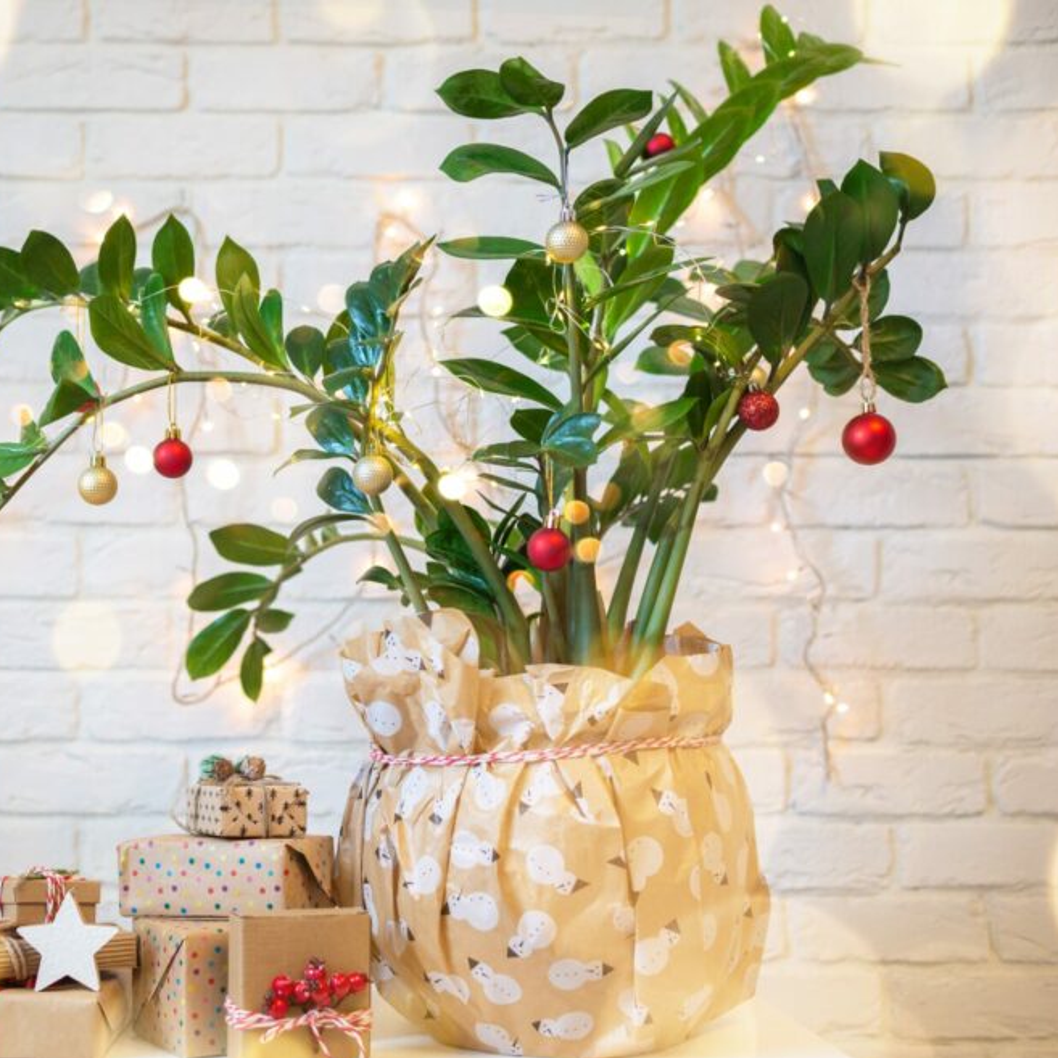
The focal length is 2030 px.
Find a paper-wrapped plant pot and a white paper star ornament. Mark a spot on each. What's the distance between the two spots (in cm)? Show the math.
Paper-wrapped plant pot: pixel (549, 844), depth ~ 114.7 cm
White paper star ornament: pixel (68, 947), depth ~ 120.4 cm
Offset across the image ~ 28.9 cm
Depth offset = 120.4 - 114.7 = 5.7 cm
Total distance = sqrt(offset across the image**2 + depth offset**2) = sqrt(28.9**2 + 5.7**2) = 29.5 cm
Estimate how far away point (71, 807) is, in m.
1.61
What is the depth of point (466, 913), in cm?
116.0
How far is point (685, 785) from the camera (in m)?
1.18
